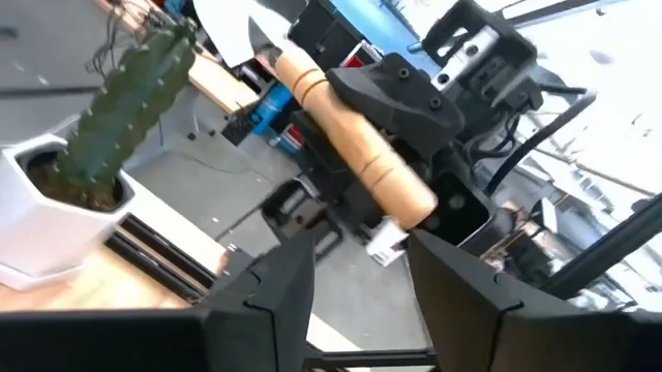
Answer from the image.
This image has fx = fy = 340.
[request] How much should the hand move in the plane normal to the approach direction to point right at the wooden handle near 405,197?
[reply] Right 1.6cm, up 1.0cm
[request] The wooden handle near 405,197 — how far ahead of the fingertips along the approach axis?
[reply] 1.8cm
